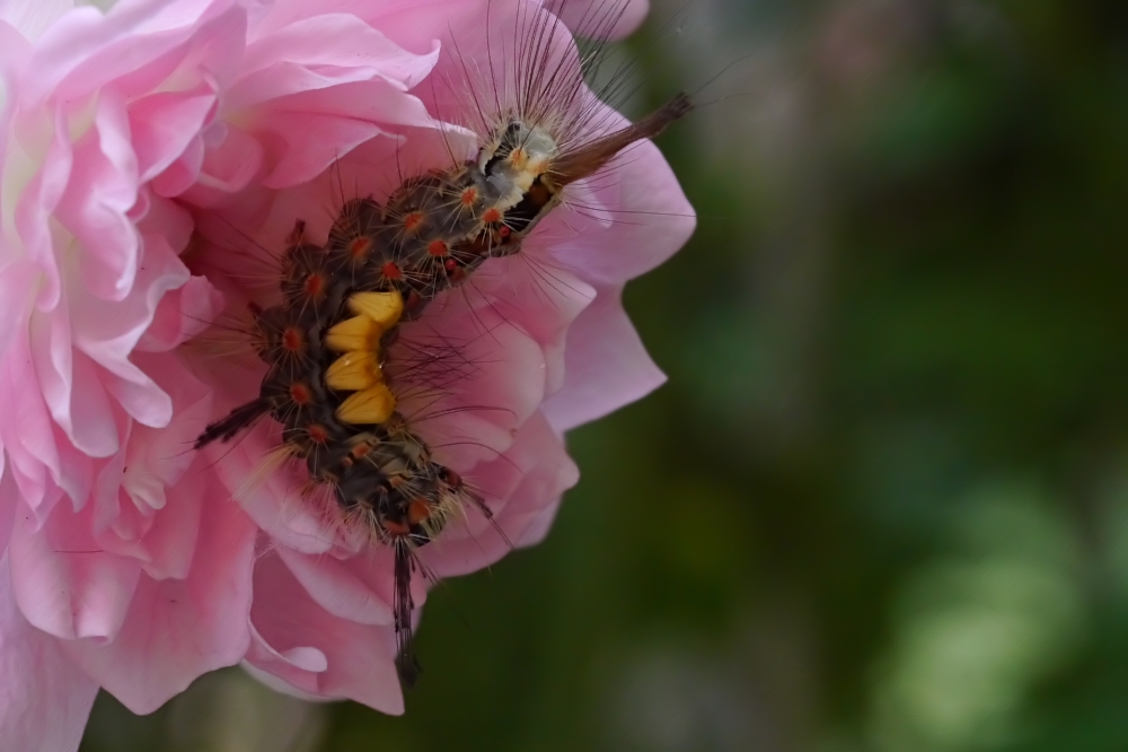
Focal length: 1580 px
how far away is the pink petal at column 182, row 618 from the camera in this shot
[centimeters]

That's 8.1 cm.

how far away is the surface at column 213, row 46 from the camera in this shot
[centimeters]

That's 7.1 cm.

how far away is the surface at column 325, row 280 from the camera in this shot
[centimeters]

That's 8.4 cm.

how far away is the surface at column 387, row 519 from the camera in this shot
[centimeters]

That's 8.6 cm.

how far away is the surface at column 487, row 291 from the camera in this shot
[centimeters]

That's 8.7 cm.

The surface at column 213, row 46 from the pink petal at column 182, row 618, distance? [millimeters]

Looks like 29 mm.

